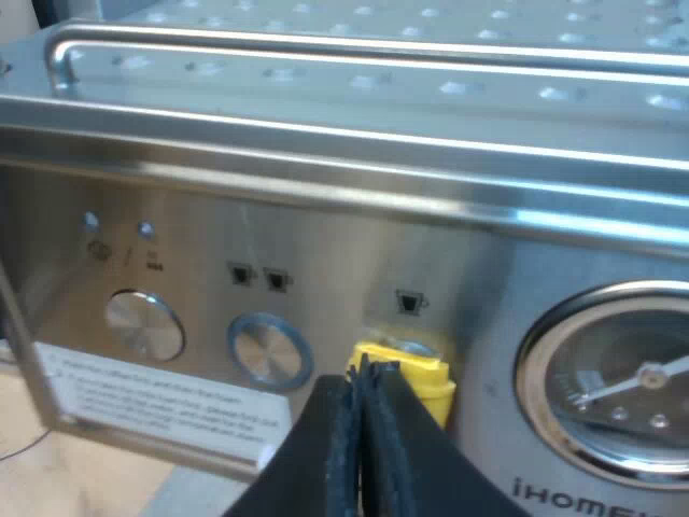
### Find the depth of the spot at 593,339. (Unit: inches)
4.7

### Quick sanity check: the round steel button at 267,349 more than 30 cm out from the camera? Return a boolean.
False

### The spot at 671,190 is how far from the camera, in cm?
10.8

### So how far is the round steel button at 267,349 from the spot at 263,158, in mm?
43

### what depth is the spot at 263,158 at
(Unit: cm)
12.4

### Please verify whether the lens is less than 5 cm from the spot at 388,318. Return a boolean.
False

